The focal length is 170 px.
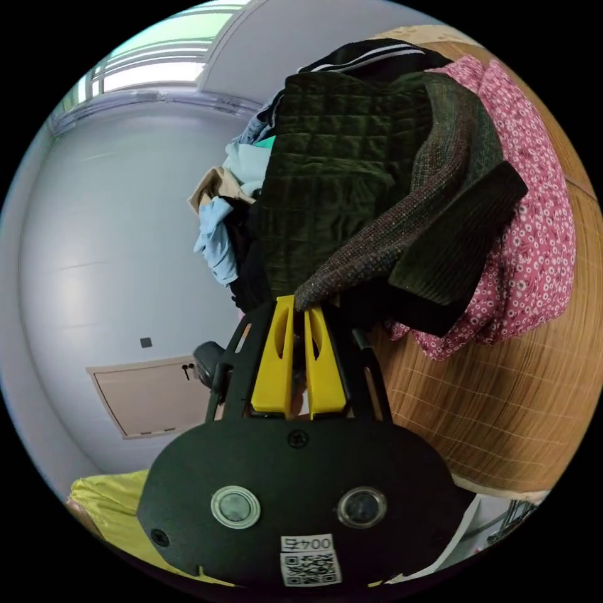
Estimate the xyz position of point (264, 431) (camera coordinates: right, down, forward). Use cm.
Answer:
(-1.2, 4.0, 4.6)

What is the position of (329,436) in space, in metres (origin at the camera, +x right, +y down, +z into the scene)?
(0.008, 0.041, 0.045)

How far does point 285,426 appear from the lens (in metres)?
0.05

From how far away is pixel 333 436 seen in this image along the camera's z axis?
0.148 ft

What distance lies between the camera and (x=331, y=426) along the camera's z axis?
48mm

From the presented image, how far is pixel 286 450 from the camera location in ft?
0.14

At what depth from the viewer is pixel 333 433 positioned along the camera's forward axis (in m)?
0.05

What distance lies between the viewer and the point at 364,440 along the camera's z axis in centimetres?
4.3

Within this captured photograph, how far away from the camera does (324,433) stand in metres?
0.05

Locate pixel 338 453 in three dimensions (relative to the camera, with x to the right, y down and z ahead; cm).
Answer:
(1.1, 4.5, 4.1)

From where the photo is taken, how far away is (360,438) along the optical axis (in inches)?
1.73

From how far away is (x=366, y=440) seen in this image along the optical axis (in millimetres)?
43
